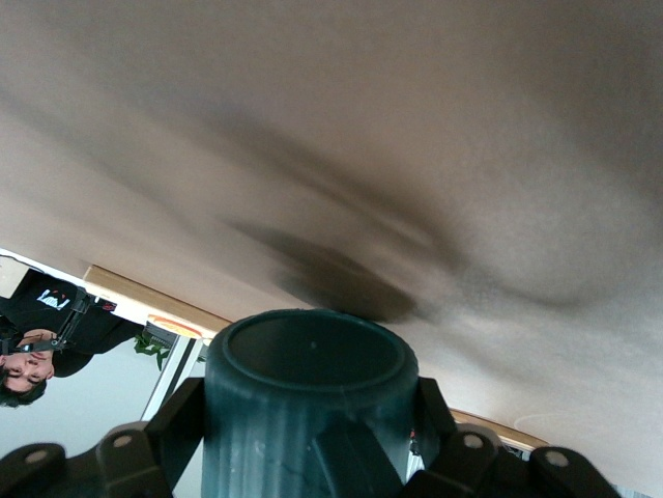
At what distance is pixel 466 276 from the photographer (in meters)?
0.11

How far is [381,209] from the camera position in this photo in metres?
0.09

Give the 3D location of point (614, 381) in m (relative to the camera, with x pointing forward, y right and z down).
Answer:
(0.149, 0.105, 0.048)

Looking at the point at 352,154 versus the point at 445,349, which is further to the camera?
the point at 445,349

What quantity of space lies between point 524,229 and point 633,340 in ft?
0.20

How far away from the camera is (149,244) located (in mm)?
209

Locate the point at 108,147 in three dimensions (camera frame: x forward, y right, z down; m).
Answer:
(0.116, -0.066, -0.031)

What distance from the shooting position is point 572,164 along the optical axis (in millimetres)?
61

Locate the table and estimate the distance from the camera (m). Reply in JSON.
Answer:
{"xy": [413, 125], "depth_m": 0.066}

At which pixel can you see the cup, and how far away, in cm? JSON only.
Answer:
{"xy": [305, 398], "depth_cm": 11.3}

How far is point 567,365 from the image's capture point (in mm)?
152

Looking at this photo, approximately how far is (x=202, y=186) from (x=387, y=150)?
0.220 feet

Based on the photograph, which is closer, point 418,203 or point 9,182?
point 418,203

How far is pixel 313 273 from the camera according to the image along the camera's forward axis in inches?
6.44

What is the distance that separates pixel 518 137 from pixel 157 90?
0.229 feet

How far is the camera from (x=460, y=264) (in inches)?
4.15

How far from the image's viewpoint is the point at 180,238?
0.588 feet

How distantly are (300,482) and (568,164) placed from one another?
103 millimetres

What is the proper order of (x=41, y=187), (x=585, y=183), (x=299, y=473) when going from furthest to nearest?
(x=41, y=187)
(x=299, y=473)
(x=585, y=183)
